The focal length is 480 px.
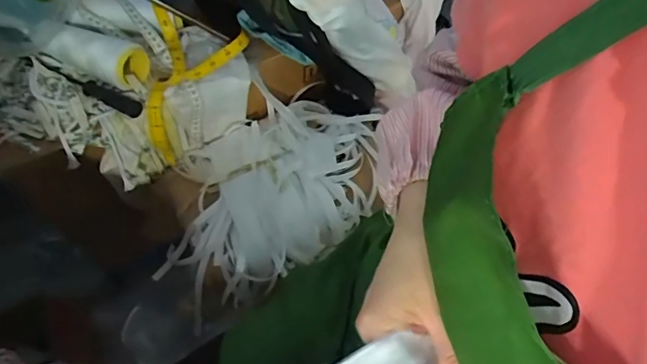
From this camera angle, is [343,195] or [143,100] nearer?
[143,100]

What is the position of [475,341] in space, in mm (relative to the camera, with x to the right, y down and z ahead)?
(75, 78, 242)

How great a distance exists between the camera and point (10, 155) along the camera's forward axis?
0.590 m

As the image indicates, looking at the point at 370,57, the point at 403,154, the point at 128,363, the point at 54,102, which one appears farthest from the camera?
the point at 128,363

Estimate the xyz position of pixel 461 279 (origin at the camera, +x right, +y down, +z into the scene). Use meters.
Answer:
(0.070, 0.049, 0.245)

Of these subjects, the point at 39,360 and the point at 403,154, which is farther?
the point at 39,360

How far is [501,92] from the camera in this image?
22.7 cm

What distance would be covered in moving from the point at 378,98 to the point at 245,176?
0.268 metres

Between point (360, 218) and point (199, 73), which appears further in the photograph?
point (360, 218)

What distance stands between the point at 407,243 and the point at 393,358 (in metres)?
0.073

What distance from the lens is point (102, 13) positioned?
0.655 metres

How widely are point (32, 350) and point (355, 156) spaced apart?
704 millimetres

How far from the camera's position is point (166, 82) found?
0.640 m

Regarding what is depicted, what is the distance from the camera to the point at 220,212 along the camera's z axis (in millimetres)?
678

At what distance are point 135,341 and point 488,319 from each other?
3.249ft

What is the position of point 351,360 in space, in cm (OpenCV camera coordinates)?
(1.6, 10.4, 28.6)

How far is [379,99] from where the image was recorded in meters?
0.808

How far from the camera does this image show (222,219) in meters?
0.673

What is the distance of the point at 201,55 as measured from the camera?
666 mm

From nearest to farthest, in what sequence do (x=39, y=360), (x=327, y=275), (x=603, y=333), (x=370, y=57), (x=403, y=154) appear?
(x=603, y=333) < (x=403, y=154) < (x=327, y=275) < (x=370, y=57) < (x=39, y=360)

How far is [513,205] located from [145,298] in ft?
3.344

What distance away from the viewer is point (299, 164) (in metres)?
0.694

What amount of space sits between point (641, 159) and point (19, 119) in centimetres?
66.2
